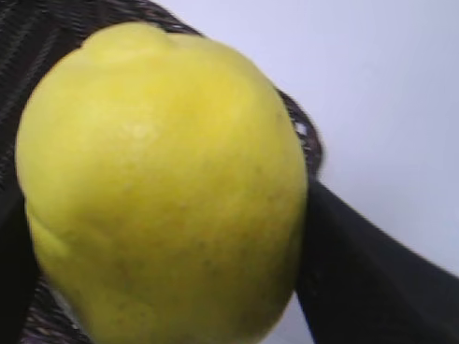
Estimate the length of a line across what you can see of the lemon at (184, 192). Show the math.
Actual size ≈ 6.1 cm
Edge pixels: (23, 192), (306, 192)
Apparent size = 306 - 23 = 283 px
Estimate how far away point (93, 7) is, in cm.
31.7
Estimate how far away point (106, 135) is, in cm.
8.3
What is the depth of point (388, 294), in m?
0.07
